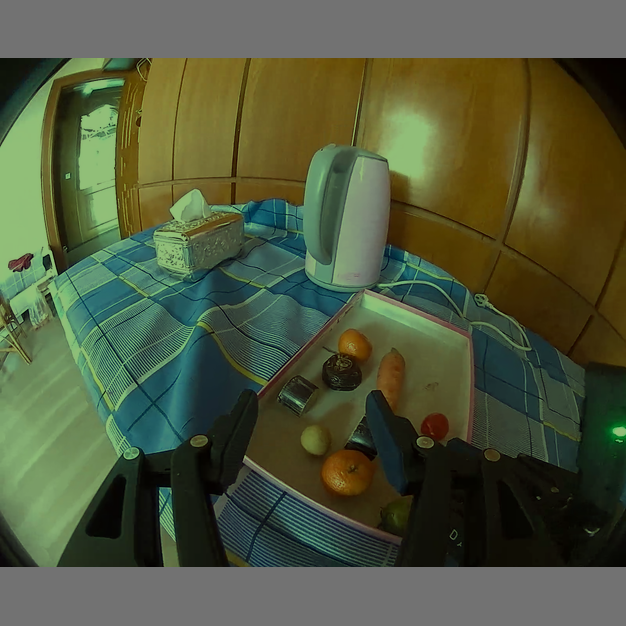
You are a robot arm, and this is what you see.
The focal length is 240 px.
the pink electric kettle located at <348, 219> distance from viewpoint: 32.8 cm
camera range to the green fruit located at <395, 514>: 12.3 cm
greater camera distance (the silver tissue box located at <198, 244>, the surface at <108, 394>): The silver tissue box located at <198, 244>
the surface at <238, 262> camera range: 47.1 cm
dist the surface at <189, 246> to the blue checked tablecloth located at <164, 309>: 11.7 cm
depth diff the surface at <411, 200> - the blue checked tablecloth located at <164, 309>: 13.4 cm
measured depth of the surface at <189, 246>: 35.6 cm
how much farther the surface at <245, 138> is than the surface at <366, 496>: 37.3 cm
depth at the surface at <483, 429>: 21.1 cm
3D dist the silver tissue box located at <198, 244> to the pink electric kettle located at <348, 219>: 25.7 cm
